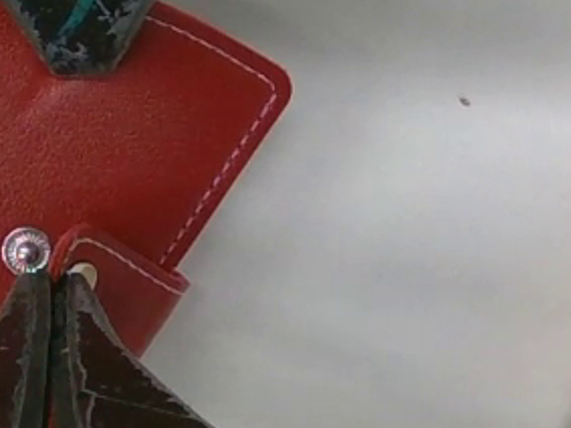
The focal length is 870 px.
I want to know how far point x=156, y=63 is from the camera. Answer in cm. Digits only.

14.8

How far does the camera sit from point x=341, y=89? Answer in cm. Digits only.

18.5

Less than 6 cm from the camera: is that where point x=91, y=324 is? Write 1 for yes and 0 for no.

0

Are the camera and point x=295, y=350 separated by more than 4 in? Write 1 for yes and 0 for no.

1

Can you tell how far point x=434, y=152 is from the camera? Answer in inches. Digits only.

7.6

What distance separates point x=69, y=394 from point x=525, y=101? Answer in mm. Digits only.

132

